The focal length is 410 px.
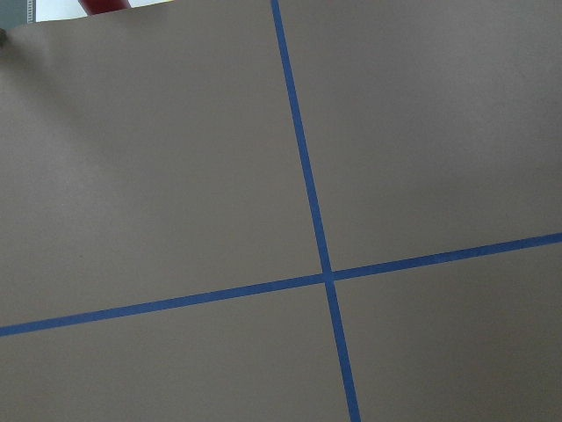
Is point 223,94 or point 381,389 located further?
point 223,94

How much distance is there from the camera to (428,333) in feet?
1.38

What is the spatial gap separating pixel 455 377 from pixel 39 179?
515 millimetres

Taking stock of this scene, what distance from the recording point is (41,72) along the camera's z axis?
53.2 cm

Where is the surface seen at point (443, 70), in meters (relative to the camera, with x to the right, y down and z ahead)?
(0.200, -0.175, 0.502)

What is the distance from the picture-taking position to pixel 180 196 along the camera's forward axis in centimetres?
47.5

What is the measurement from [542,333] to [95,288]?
47.4cm

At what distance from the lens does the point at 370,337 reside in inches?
16.66

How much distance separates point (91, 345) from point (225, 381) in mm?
149

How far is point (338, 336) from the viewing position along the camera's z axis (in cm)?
42.5

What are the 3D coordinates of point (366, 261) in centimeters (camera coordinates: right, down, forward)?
(9.2, 5.2, 44.4)

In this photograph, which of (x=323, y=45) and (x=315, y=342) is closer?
(x=315, y=342)

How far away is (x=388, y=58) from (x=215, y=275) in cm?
33.9

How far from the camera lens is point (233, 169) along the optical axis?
481 mm

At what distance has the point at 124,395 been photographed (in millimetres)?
420

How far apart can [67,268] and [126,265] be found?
0.221 ft

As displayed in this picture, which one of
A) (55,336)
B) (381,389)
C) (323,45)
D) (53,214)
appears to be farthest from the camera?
(323,45)

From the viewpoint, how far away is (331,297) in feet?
1.43

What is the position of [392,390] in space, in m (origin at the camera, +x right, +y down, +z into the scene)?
(0.111, 0.177, 0.408)

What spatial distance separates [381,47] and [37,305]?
507 mm

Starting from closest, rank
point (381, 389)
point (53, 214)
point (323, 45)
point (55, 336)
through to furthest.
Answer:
point (381, 389), point (55, 336), point (53, 214), point (323, 45)

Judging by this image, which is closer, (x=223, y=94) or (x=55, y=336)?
(x=55, y=336)

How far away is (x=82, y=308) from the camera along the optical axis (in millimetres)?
446
